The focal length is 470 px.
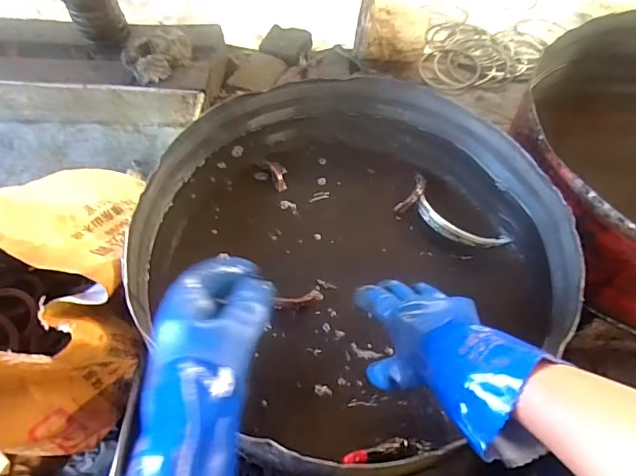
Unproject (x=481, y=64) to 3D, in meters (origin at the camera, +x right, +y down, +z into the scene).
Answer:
(0.456, -0.484, 1.307)

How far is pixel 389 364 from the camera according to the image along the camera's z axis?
1.625ft

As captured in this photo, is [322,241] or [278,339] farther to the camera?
[322,241]

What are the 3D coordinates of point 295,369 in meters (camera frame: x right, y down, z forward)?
(-0.028, 0.162, 0.578)

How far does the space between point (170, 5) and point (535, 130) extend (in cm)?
123.7

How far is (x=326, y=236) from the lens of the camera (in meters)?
0.685

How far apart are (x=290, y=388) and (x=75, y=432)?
0.264 metres

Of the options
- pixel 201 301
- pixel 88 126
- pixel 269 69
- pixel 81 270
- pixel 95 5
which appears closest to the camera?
pixel 201 301

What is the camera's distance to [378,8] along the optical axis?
1.205 meters

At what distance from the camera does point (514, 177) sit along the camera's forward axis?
0.702m

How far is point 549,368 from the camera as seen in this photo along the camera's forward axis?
35.1 cm

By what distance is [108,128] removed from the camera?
98.3 centimetres

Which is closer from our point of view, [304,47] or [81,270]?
[81,270]

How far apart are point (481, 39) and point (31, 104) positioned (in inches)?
46.63

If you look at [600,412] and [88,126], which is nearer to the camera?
[600,412]

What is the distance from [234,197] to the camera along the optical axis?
71.9 cm

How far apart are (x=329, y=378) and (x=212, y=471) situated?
0.908ft

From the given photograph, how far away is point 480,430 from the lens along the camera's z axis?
0.363 meters

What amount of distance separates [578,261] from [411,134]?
372 mm

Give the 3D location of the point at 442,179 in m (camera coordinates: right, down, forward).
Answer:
(0.226, -0.106, 0.852)

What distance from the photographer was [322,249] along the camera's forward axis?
676 millimetres

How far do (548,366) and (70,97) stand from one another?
0.962 metres

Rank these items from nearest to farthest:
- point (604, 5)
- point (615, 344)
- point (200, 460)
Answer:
1. point (200, 460)
2. point (615, 344)
3. point (604, 5)
